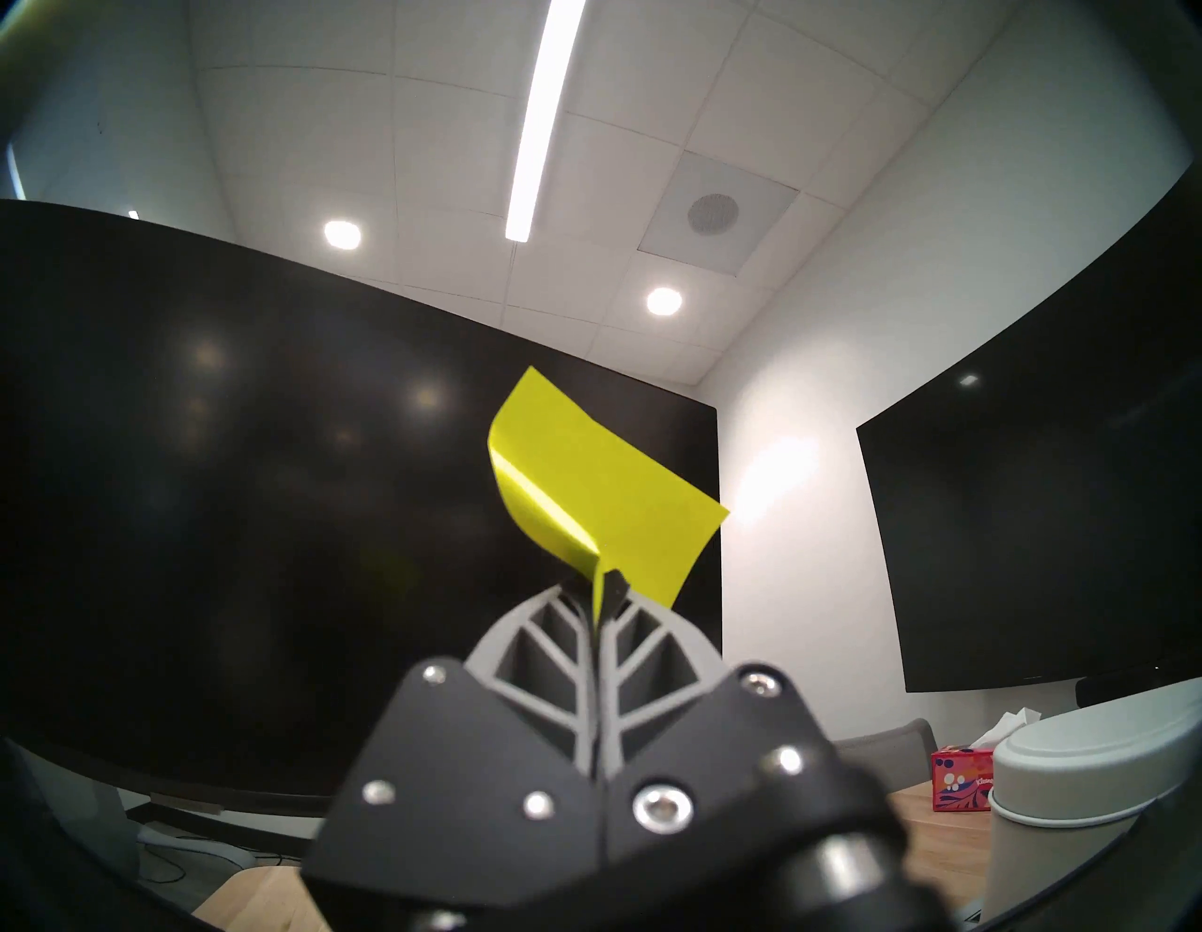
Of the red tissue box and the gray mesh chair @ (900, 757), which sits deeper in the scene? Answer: The gray mesh chair
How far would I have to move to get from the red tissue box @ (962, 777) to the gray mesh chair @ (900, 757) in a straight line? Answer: 14.1 inches
